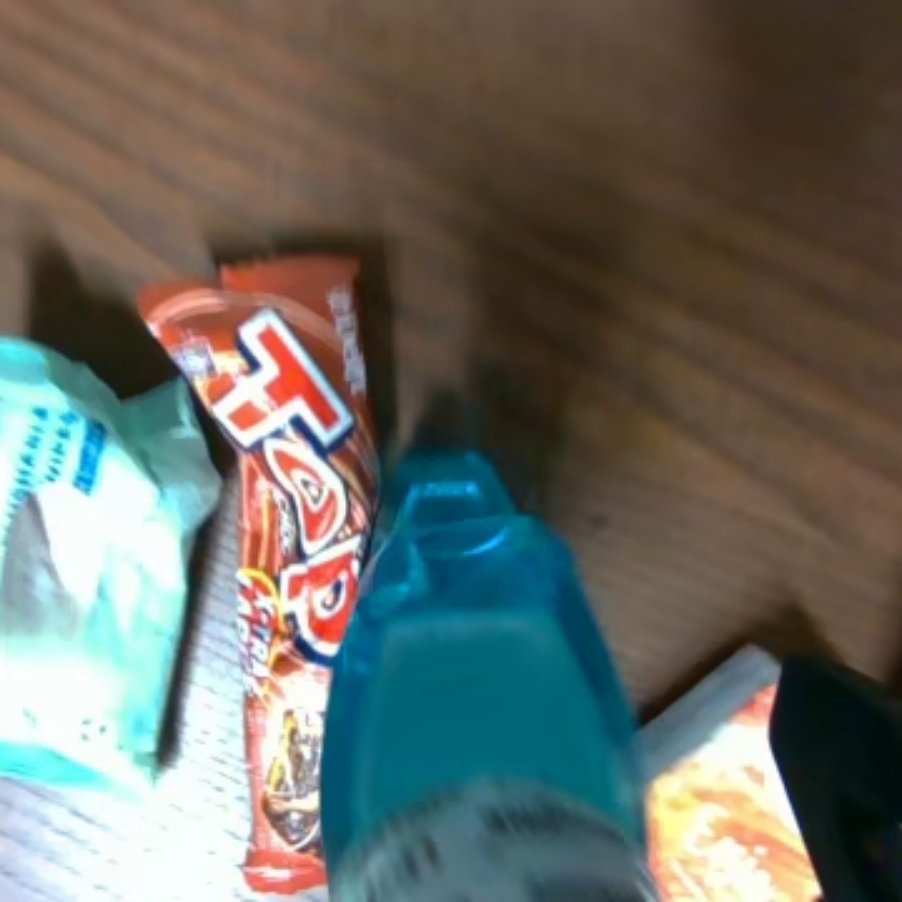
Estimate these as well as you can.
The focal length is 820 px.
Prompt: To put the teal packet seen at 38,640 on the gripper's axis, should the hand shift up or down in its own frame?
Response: For pointing at the teal packet seen at 38,640, the required vertical shift in gripper coordinates is down.

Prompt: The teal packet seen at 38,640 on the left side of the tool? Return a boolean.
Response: True

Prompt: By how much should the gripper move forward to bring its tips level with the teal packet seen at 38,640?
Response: The remaining forward travel before the fingers are even with the teal packet seen at 38,640 is 0.083 metres.

